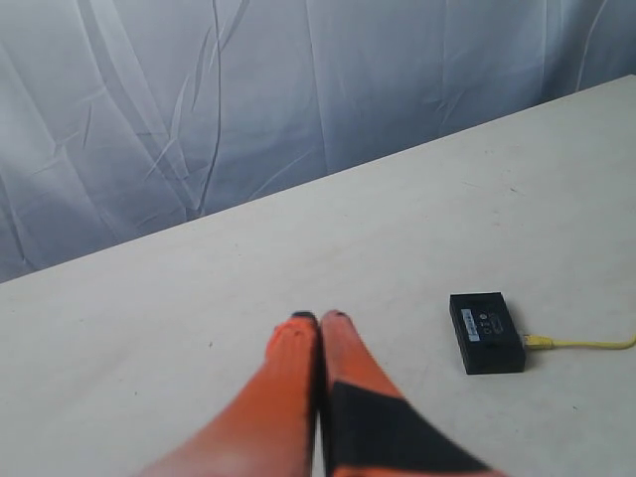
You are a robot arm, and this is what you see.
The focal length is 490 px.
Question: Distance from camera to the point at (210, 459): does it exceed 4.3 centimetres?
Answer: Yep

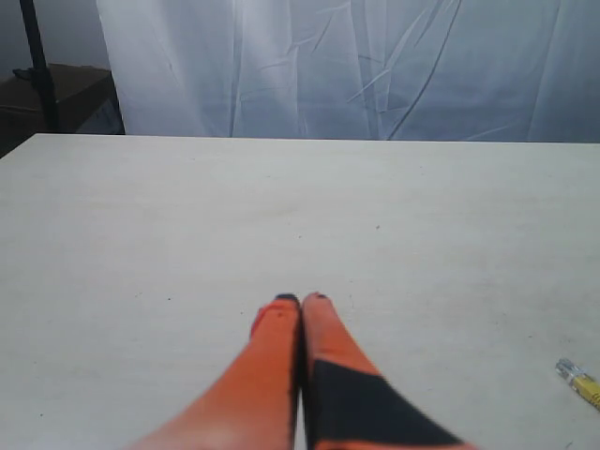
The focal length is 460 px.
Question: Distance from camera to the point at (558, 174): does it exceed 130 centimetres?
Answer: Nope

